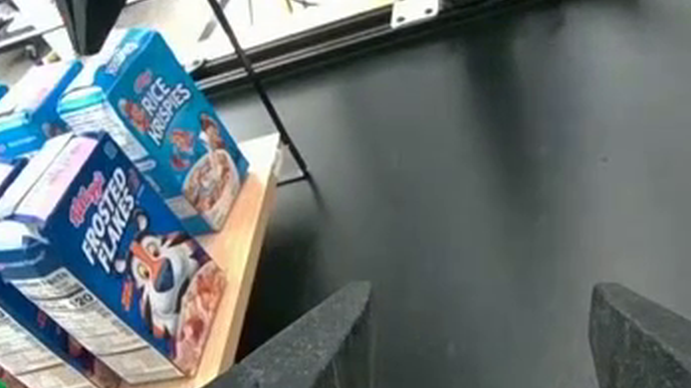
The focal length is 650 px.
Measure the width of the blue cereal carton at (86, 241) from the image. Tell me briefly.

It's about 7.7 cm across.

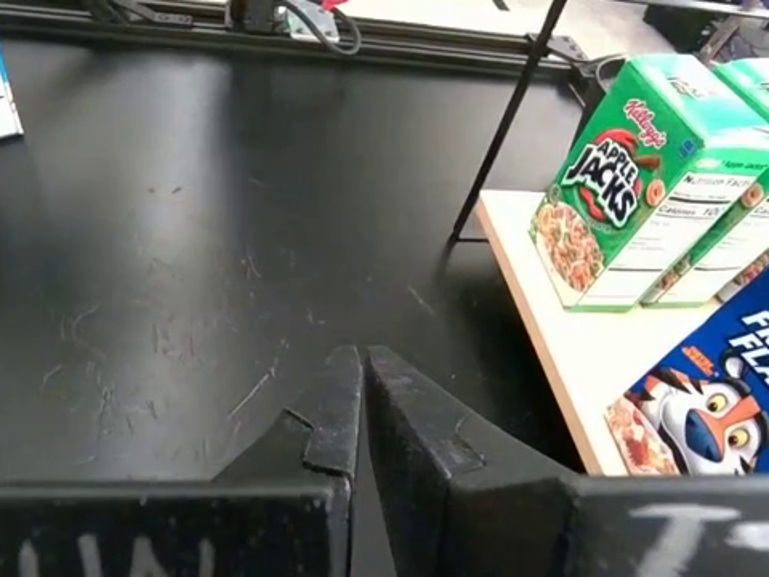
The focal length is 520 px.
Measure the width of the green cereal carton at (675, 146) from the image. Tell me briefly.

It's about 8.2 cm across.

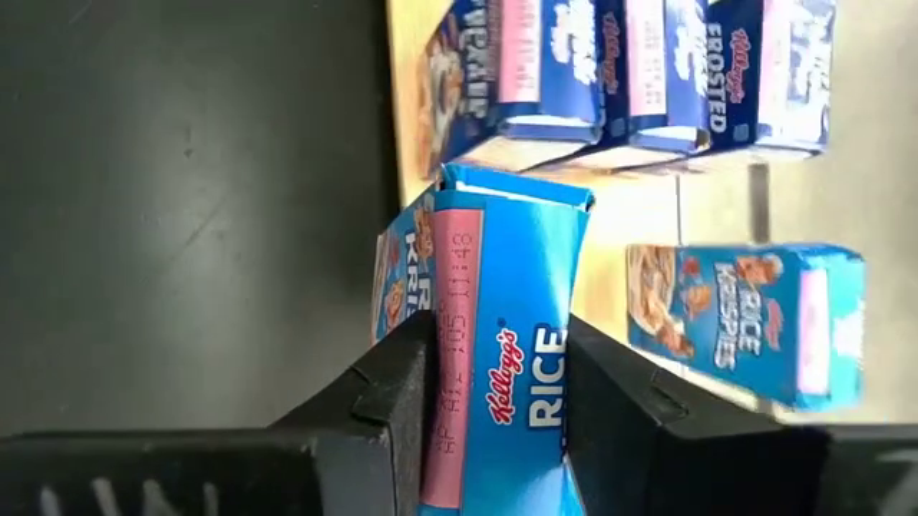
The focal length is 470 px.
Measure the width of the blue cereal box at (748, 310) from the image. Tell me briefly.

It's about 7.2 cm across.

